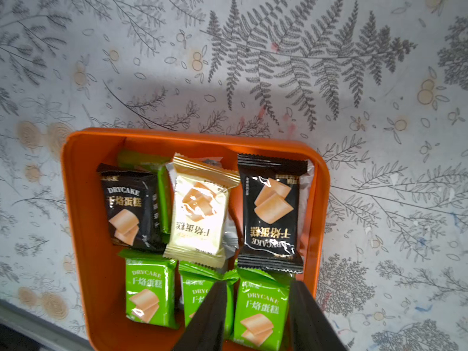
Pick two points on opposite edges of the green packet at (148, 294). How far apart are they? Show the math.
Real span ≈ 6.6 cm
Endpoints: (147, 252), (149, 323)
Span in the image = √((149 − 147)² + (323 − 252)²) = 71 px
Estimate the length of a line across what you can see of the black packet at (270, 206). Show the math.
Real span ≈ 8.3 cm
Endpoints: (268, 269), (272, 157)
Span in the image = √((272 − 268)² + (269 − 157)²) = 112 px
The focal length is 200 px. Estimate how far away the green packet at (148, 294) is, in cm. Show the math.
Distance from the camera = focal length × real span / span in the image = 200 × 6.6 / 71 = 18.6 cm
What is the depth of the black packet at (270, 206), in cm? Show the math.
Distance from the camera = focal length × real span / span in the image = 200 × 8.3 / 112 = 14.8 cm
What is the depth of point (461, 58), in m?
0.140
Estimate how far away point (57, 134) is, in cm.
20.1
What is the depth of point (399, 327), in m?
0.191
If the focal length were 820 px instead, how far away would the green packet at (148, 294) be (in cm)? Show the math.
Distance from the camera = focal length × real span / span in the image = 820 × 6.6 / 71 = 76.2 cm
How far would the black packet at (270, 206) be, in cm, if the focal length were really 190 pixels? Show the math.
Distance from the camera = focal length × real span / span in the image = 190 × 8.3 / 112 = 14.1 cm
